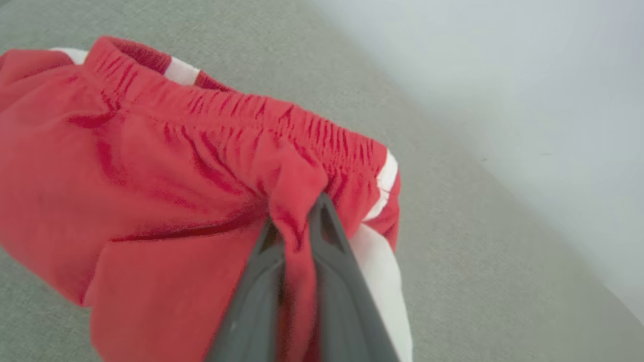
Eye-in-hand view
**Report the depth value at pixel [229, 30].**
326mm.

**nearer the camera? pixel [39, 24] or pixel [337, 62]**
Pixel [39, 24].

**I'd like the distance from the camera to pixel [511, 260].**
453mm.

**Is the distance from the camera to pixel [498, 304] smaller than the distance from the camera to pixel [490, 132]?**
Yes.

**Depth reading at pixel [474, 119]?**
542mm.

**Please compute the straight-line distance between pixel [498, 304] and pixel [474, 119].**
287mm.

